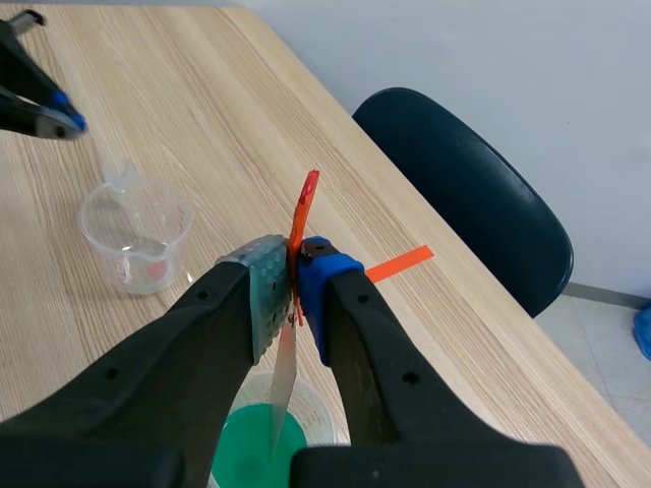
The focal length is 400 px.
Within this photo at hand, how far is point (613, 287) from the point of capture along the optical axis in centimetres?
156.2

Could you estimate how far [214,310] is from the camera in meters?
0.083

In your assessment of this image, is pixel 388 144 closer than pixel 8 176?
No

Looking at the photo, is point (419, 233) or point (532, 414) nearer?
point (532, 414)

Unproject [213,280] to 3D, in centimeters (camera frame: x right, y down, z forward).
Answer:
(-2.8, 0.9, 9.5)

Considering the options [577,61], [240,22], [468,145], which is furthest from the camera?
[577,61]

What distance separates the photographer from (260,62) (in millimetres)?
712

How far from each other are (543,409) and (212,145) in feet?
1.727

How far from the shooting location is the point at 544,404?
0.446 meters

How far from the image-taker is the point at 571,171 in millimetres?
1128

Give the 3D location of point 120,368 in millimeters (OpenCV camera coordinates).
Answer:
(-34, 20, 63)

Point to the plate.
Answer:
(286, 371)

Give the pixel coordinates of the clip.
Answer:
(303, 203)

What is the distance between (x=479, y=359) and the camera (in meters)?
0.458

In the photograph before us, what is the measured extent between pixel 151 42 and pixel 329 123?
1.075 ft

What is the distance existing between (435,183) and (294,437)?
0.438 metres

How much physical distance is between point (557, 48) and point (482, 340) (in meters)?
0.745

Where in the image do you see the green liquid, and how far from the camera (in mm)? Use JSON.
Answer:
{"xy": [255, 459], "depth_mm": 320}

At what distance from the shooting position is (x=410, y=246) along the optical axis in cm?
53.8

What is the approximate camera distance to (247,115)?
2.003 ft
